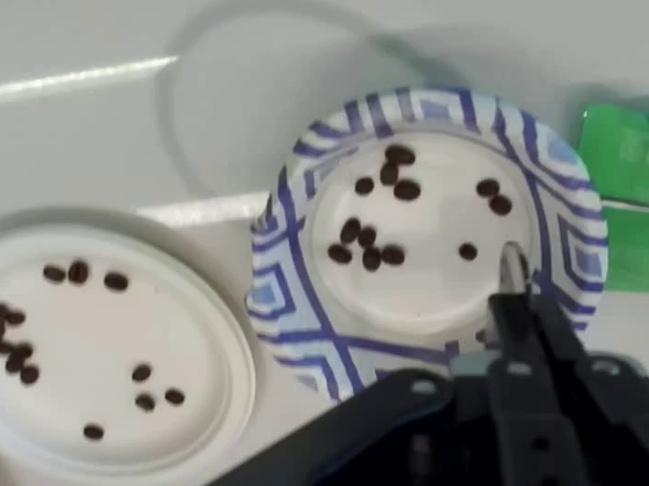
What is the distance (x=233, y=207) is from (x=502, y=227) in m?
0.119

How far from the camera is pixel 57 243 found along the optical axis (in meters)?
0.312

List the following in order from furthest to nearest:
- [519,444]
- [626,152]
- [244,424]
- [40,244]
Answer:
[244,424] → [40,244] → [626,152] → [519,444]

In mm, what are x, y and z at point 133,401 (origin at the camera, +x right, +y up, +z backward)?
(-96, -81, -355)

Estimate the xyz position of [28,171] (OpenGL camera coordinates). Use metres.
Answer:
(-0.126, 0.030, -0.310)

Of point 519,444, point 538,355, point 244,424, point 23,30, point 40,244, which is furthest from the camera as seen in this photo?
point 244,424

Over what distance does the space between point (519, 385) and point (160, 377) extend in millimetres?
260

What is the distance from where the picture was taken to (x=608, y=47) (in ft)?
0.865

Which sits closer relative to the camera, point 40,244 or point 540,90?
point 540,90

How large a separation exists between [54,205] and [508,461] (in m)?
0.271

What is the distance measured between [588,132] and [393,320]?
4.80 inches

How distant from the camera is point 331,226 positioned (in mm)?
301

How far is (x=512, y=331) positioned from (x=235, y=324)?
0.654 ft

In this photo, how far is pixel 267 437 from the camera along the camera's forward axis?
0.359m

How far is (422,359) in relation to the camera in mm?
316

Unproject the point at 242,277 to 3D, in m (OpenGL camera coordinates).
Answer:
(-0.037, -0.016, -0.321)

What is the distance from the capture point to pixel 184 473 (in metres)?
0.357

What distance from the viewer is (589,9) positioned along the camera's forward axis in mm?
259

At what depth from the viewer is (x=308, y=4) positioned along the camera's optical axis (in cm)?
26.9

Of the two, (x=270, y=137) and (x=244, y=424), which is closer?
(x=270, y=137)

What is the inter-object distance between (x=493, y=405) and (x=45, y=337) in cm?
28.3

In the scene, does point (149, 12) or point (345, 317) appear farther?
point (345, 317)

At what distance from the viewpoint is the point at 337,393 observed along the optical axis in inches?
11.89
